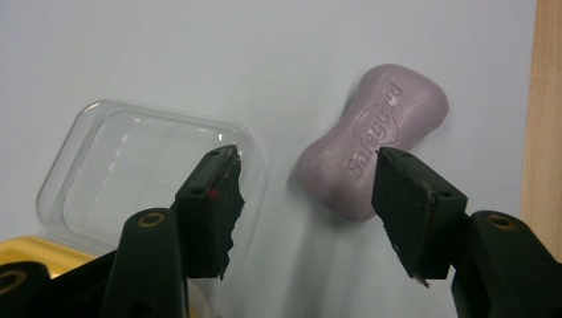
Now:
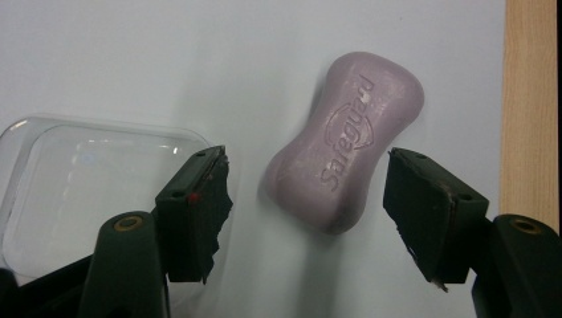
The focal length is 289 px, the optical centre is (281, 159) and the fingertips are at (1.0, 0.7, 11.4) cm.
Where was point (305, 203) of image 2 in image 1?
[331, 188]
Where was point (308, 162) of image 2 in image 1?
[336, 152]
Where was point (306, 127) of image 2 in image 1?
[339, 124]
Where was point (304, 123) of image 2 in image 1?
[337, 120]
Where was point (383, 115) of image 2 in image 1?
[408, 117]
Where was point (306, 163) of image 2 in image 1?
[335, 153]
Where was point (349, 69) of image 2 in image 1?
[380, 77]
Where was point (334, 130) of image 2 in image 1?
[362, 127]
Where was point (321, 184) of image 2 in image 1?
[347, 172]
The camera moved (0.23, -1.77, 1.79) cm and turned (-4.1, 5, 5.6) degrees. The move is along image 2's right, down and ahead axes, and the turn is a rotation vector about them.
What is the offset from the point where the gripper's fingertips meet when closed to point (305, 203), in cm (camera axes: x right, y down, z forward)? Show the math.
In image 1: (331, 188)
Lens distortion: small
Without the rotation = (331, 188) rotated by (4.1, -5, -5.6) degrees = (307, 163)
Disparity in y = 163 − 203 = -40 px
Pixels from centre = 163 − 159 = 4 px
Depth = (focal length × move down − pixels from centre × move ahead) / disparity = (289 × (-1.77) − 4 × 1.79) / (-40) = (-511.53 − 7.16) / (-40) = -518.69 / (-40) = 13.0 cm
Right of the camera = (x − centre x) × depth / focal length = (305 − 281) × 13.0 / 289 = 1.1 cm
Down from the camera = (y − centre y) × depth / focal length = (203 − 159) × 13.0 / 289 = 2.0 cm
From the fingertips = (right, down, depth) − fingertips = (1.1, 2.0, 13.0) − (1.0, 0.7, 11.4) = (0.1, 1.3, 1.6) cm
Would closing now pinch that exact spot? maybe
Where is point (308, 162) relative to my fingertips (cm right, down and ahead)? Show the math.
In image 1: (336, 152)
Lens distortion: small
Without the rotation = (336, 152) rotated by (4.1, -5, -5.6) degrees = (309, 127)
Disparity in y = 127 − 162 = -35 px
Pixels from centre = 127 − 159 = -32 px
Depth = (focal length × move down − pixels from centre × move ahead) / disparity = (289 × (-1.77) − (-32) × 1.79) / (-35) = (-511.53 − (-57.28)) / (-35) = -454.25 / (-35) = 13.0 cm
Right of the camera = (x − centre x) × depth / focal length = (308 − 281) × 13.0 / 289 = 1.2 cm
Down from the camera = (y − centre y) × depth / focal length = (162 − 159) × 13.0 / 289 = 0.1 cm
From the fingertips = (right, down, depth) − fingertips = (1.2, 0.1, 13.0) − (1.0, 0.7, 11.4) = (0.2, -0.6, 1.6) cm
Would closing now pinch that exact spot? no
